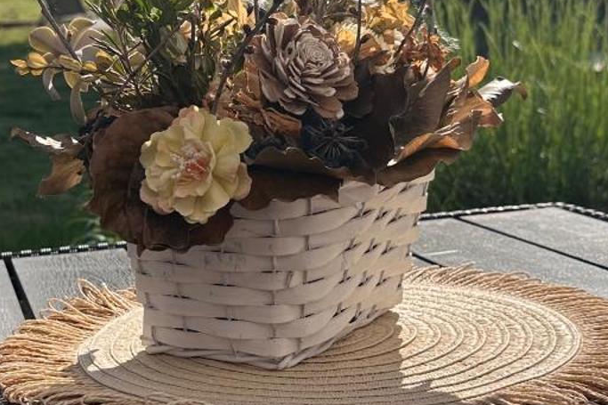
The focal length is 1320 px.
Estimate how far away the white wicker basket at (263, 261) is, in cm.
123.5
